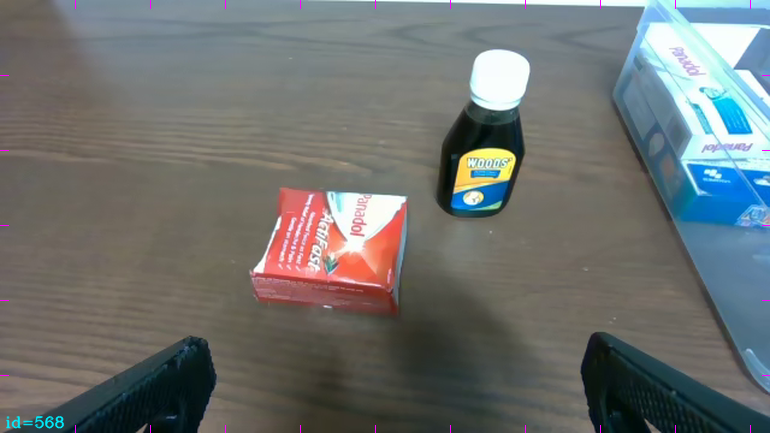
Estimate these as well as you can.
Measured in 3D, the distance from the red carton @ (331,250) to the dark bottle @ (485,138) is 11.1 cm.
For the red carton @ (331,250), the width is 7.8 cm.
